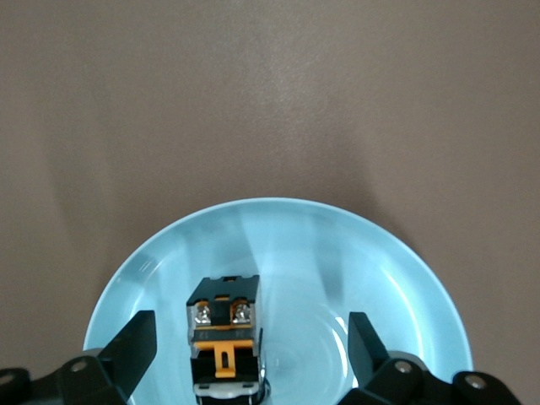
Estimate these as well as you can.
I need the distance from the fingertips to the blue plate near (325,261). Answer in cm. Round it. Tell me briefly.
Distance from the fingertips to the blue plate: 5 centimeters.
